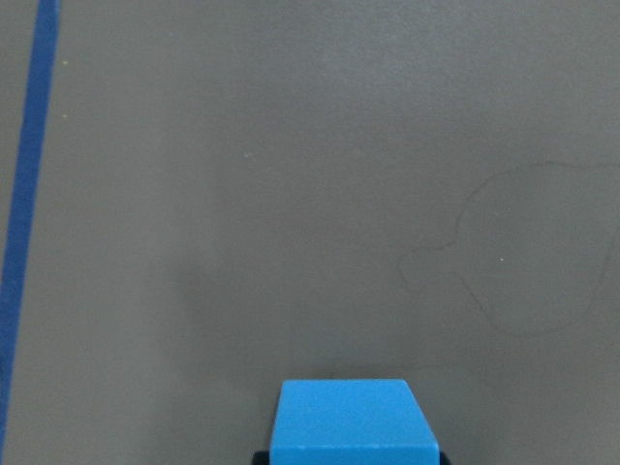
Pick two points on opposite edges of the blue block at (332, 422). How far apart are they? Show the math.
True size ≈ 4.7 cm
Edges: (275, 422), (426, 422)
Size in pixels = 426 - 275 = 151 px
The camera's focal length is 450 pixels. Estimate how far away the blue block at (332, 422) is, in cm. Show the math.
Distance = focal length · true size / size in pixels = 450 · 4.7 / 151 = 14.0 cm
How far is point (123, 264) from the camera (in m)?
0.21
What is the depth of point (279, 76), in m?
0.20
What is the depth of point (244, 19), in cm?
20.0
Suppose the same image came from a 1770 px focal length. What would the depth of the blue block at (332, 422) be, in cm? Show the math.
Distance = focal length · true size / size in pixels = 1770 · 4.7 / 151 = 55.1 cm
